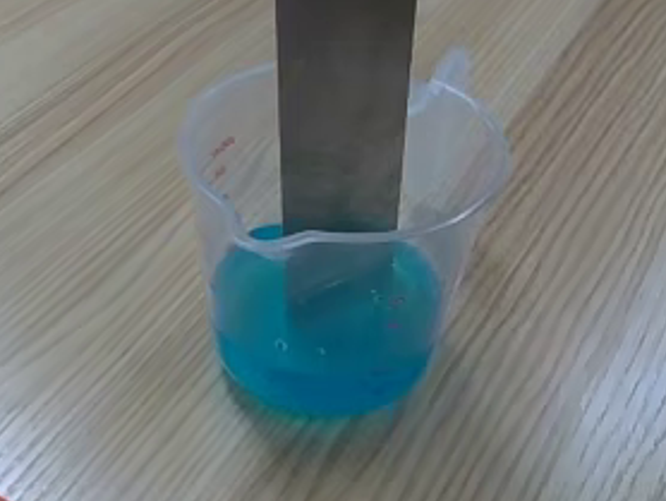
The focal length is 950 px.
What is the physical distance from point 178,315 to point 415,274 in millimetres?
109

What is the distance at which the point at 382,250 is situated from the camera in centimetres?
24.8

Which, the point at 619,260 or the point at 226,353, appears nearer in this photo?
the point at 226,353

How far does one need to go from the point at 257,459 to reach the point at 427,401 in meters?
0.06

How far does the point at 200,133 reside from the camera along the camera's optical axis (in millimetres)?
280

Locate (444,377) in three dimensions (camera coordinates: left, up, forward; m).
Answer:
(-0.037, -0.043, 0.322)

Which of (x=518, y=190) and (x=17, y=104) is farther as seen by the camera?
(x=17, y=104)

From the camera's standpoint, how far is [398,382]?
11.70 inches

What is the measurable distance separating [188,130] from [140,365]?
0.09 meters

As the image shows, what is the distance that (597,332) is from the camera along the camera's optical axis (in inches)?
13.53

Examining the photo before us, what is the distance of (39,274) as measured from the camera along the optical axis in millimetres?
348

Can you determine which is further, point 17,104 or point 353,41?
point 17,104

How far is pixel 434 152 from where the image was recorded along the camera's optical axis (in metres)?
0.31

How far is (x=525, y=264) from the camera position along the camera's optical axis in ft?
1.21

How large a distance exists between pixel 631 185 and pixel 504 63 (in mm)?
108

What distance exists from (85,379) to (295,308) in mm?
89

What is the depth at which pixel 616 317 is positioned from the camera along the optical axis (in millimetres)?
350

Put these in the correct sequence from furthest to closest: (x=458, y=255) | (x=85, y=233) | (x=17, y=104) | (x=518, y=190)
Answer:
(x=17, y=104) > (x=518, y=190) > (x=85, y=233) > (x=458, y=255)

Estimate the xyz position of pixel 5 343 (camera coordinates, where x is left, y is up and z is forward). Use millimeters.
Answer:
(114, -33, 319)

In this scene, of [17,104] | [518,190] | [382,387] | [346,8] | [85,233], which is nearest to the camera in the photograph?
[346,8]

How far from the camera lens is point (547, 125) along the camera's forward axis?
1.467 feet

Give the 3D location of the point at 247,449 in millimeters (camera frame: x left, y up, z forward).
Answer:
(27, -63, 291)

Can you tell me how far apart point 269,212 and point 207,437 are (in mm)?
84
